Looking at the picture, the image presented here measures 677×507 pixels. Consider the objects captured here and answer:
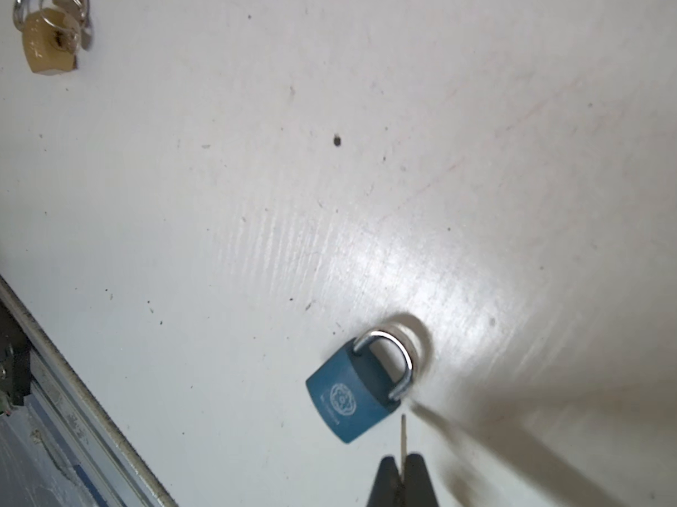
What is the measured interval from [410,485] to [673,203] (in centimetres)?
7.8

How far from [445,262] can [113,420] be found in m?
0.253

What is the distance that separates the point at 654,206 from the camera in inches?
2.67

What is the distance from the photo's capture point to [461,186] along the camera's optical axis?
0.308 feet

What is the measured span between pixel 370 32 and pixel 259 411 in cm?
14.0

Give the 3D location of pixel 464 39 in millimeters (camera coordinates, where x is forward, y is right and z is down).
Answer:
(88, 31, -48)

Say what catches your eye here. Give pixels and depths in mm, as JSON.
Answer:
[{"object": "thin key", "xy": [403, 434], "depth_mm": 117}, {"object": "desk", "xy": [608, 111], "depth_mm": 71}, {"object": "blue padlock", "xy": [350, 394], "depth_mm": 116}]

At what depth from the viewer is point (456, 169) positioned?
0.308 feet

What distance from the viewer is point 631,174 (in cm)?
7.0

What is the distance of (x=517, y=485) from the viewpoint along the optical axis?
96mm

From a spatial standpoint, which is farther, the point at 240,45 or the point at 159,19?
the point at 159,19

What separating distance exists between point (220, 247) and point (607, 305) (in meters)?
0.137

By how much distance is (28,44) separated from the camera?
8.20 inches

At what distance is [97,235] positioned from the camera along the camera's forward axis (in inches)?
9.03

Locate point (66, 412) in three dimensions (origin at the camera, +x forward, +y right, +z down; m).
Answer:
(0.305, -0.190, 0.108)

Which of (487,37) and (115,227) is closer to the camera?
(487,37)

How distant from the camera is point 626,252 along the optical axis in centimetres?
7.2

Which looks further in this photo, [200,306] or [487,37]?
[200,306]
